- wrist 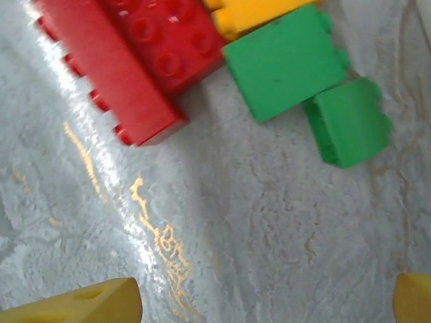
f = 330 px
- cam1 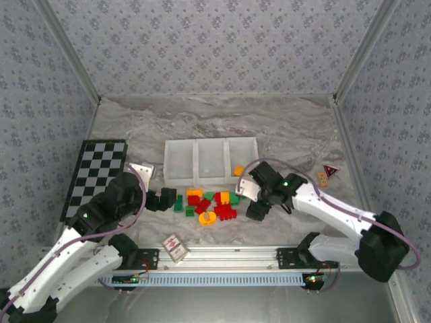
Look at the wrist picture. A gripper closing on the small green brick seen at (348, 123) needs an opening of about 3.1 centimeters.
